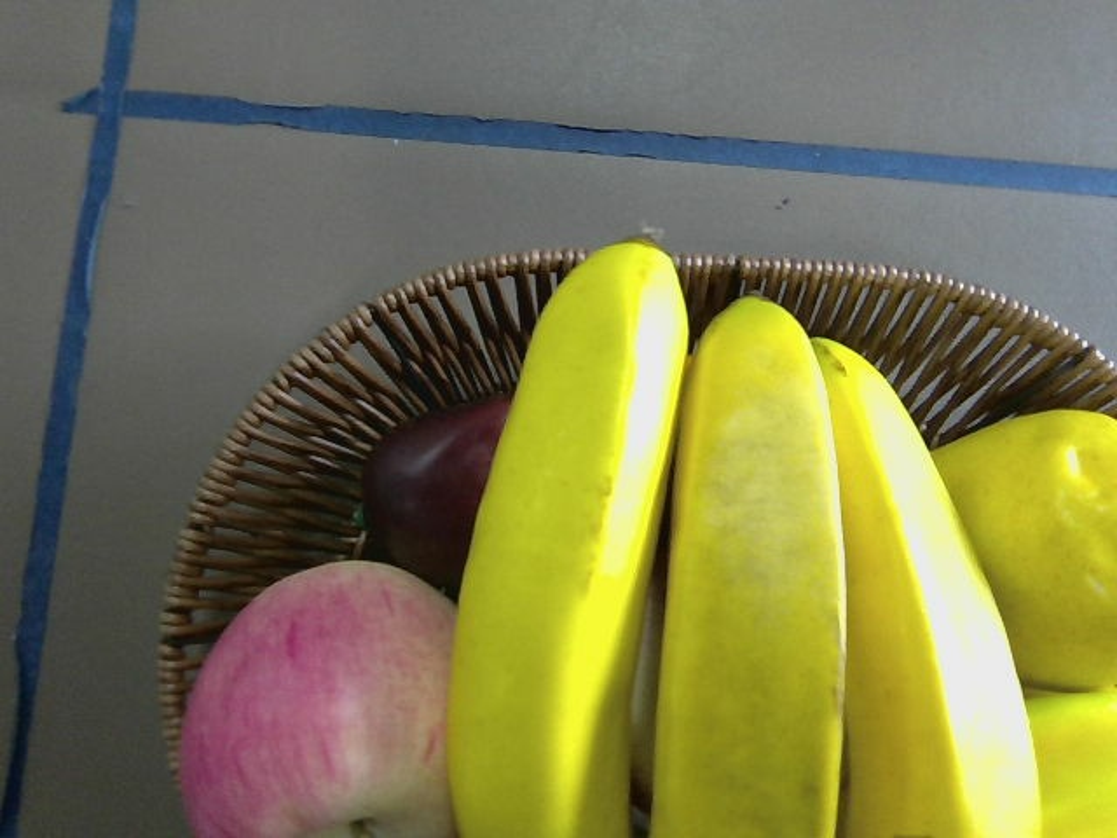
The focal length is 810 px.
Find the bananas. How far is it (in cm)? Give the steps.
Pixel: (753, 575)
Edge pixels: (668, 566), (846, 576)
Span in the image = √((846 − 668)² + (576 − 566)²) = 178 px
Physical span ≈ 3.8 cm
Depth = focal length × physical span ÷ span in the image = 810 × 3.8 ÷ 178 = 17.3 cm
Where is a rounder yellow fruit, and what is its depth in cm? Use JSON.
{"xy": [1030, 540], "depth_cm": 20.1}
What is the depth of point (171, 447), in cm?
27.9
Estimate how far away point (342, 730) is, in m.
0.182
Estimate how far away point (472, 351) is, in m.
0.257
